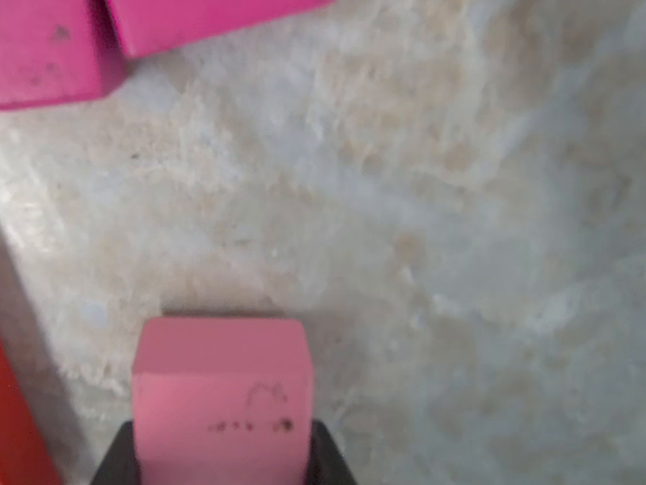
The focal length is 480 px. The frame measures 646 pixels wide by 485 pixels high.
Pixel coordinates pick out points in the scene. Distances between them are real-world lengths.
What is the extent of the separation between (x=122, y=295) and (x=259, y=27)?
5.2 cm

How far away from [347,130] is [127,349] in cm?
5.7

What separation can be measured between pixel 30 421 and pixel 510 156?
10.3cm

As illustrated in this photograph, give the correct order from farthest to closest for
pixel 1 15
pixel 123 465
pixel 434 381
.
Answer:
pixel 434 381 > pixel 123 465 > pixel 1 15

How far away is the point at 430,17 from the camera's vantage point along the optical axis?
7.6 centimetres

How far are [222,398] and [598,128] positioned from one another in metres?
0.07

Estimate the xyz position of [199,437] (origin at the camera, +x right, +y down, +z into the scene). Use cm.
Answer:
(-2.1, 2.9, 8.1)

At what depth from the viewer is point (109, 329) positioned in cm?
9.0

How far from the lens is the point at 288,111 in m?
0.08

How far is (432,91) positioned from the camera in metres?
0.08

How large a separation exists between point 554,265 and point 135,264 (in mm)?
77

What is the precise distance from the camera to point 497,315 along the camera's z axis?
0.10 metres

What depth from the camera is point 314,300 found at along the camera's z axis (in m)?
0.10

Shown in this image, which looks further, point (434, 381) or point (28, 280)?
point (434, 381)

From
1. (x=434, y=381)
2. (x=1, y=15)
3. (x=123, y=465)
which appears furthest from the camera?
(x=434, y=381)

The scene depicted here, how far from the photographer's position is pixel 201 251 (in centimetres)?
8.6

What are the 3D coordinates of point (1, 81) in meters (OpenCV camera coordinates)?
(-0.043, -0.020, 0.056)

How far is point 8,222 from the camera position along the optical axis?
0.08 meters

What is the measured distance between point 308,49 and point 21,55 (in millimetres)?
42

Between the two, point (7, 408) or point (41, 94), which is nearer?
point (41, 94)

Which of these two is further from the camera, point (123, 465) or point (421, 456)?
point (421, 456)

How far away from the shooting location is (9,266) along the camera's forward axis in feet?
0.27

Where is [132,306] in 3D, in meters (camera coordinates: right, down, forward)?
(-0.036, 0.011, 0.089)
